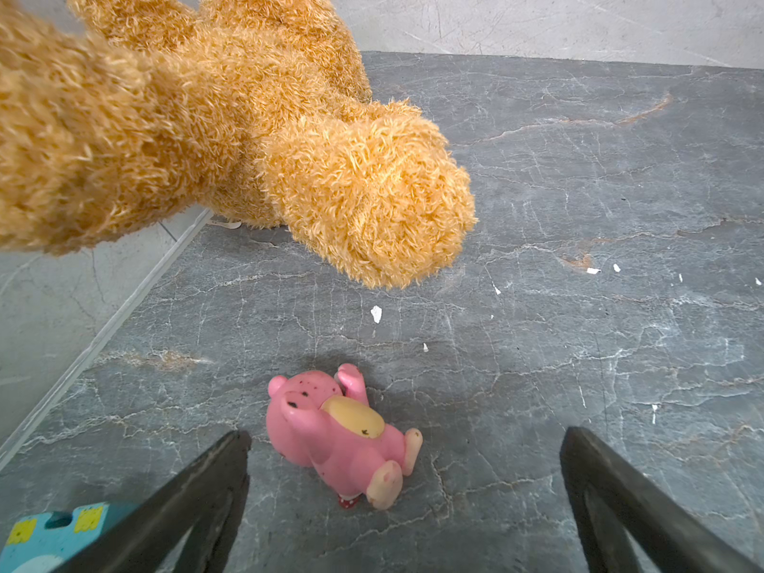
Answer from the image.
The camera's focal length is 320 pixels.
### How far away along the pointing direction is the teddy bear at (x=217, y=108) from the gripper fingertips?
Roughly 10.2cm ahead of the tips.

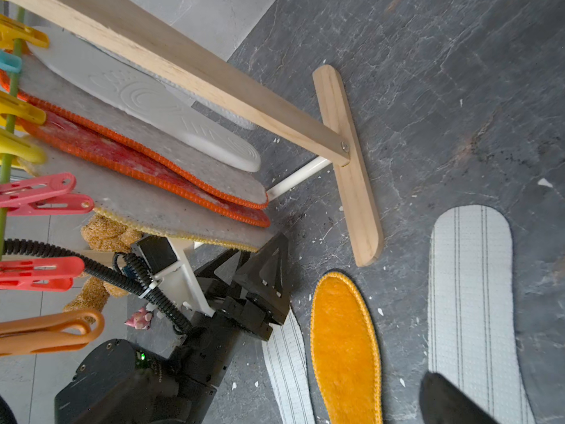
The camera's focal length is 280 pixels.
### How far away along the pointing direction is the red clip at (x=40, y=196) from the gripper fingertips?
Roughly 8.9cm ahead of the tips.

